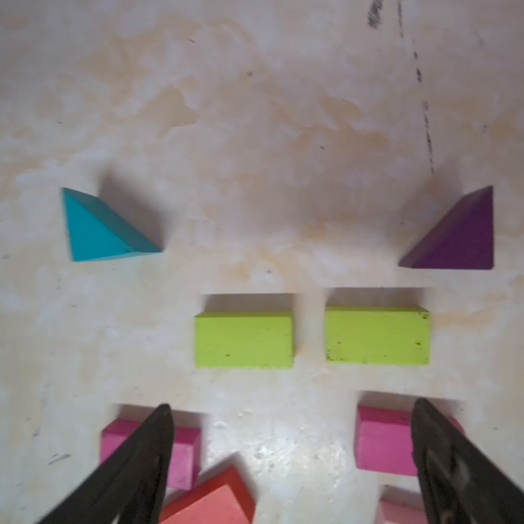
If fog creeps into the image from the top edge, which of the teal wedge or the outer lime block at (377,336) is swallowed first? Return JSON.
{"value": "the teal wedge"}
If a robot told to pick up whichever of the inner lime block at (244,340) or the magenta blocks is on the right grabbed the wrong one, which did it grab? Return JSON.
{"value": "the inner lime block"}
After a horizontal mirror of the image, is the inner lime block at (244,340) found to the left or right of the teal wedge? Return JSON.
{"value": "left"}
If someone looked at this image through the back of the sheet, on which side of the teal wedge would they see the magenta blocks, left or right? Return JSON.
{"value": "left"}
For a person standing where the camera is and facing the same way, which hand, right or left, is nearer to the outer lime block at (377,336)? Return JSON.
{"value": "right"}
